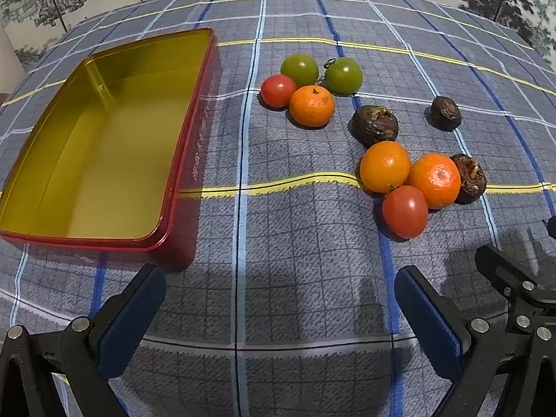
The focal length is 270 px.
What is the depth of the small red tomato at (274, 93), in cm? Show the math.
True span ≈ 3.1 cm
Edges: (268, 106), (285, 75)
Span in the image = sqrt((285 - 268)^2 + (106 - 75)^2) = 35 px
Depth = focal length * true span / span in the image = 270 * 3.1 / 35 = 23.9 cm
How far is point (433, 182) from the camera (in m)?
0.160
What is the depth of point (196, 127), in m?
0.182
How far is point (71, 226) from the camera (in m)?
0.177
